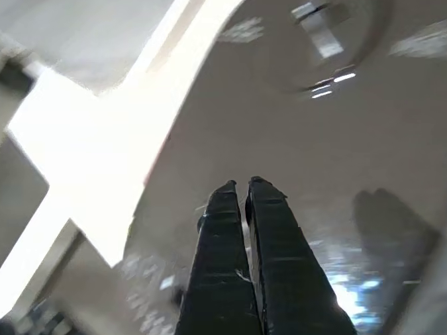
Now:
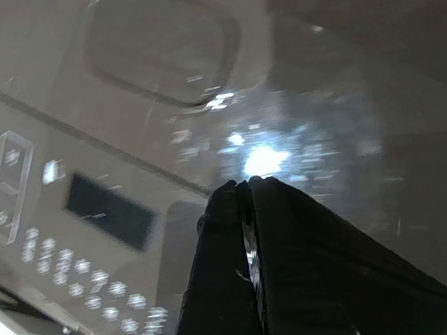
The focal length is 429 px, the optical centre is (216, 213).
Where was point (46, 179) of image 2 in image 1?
[162, 287]
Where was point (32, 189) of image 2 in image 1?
[158, 287]
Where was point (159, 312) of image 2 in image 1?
out of view
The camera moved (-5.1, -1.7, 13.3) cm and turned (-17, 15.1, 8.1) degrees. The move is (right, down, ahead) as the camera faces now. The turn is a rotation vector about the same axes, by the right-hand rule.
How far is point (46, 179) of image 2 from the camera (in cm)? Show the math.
Same point in image 1: (162, 287)
Lens distortion: small
Corrected for the turn = (162, 287) rotated by (17, -15.1, -8.1) degrees = (44, 175)
Disparity in y = 175 - 179 = -4 px, too small to triangulate
Depth by eye ≈ 18.2 cm
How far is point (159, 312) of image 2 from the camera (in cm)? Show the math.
Same point in image 1: out of view, so can't triangulate
Depth by eye ≈ 16.0 cm
